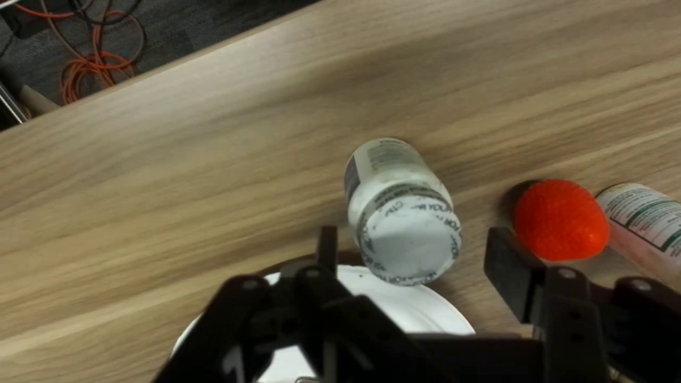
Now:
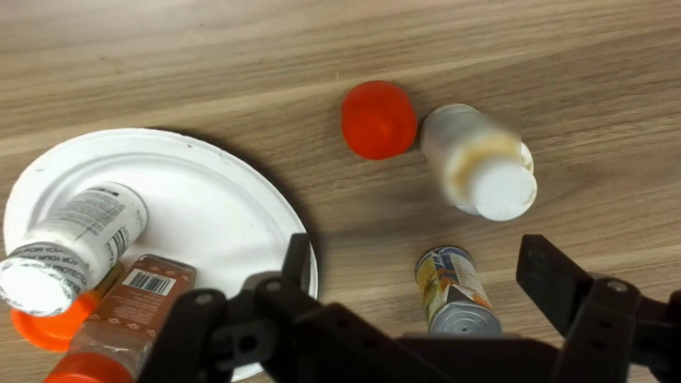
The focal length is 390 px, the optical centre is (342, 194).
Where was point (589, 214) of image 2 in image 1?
out of view
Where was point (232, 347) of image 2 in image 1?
on the gripper
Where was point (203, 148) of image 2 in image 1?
[372, 274]
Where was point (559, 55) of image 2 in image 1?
out of view
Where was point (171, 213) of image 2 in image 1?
hidden
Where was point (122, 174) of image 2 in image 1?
hidden
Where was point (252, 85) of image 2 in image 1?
hidden
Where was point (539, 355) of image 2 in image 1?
on the gripper
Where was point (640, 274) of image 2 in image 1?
out of view
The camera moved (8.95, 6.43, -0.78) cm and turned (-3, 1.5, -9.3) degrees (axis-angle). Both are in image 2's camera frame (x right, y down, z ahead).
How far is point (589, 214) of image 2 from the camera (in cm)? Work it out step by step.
Match in image 1: out of view, so can't triangulate
Depth by eye ~ 27.4 cm
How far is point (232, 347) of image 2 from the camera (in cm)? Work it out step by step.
Match in image 1: it moves with the camera, so can't triangulate
Depth by eye ~ 11.1 cm
